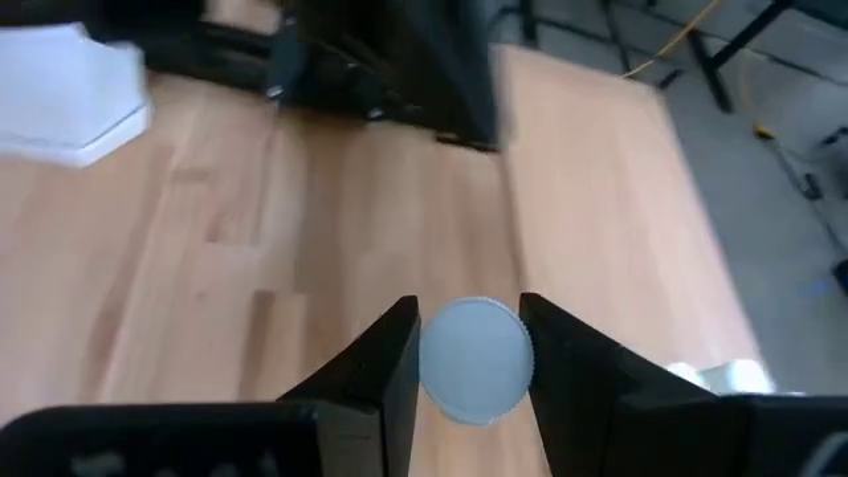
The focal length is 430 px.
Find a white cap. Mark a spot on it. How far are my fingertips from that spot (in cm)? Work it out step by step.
Where the fingertips would meet: pixel (474, 311), depth ≈ 10.9 cm
White cap: pixel (475, 351), depth ≈ 9.1 cm
Ahead = object depth − fingertip depth = 9.1 − 10.9 = -1.8 cm
Right of the fingertips ≈ -0.2 cm
Down from the fingertips ≈ 0.6 cm
Straight-line distance = √(ahead² + right² + down²) = √((-1.8)² + (-0.2)² + 0.6²) = 1.9 cm
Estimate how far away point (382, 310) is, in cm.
39.0
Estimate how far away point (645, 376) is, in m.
0.06
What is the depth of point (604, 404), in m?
0.06
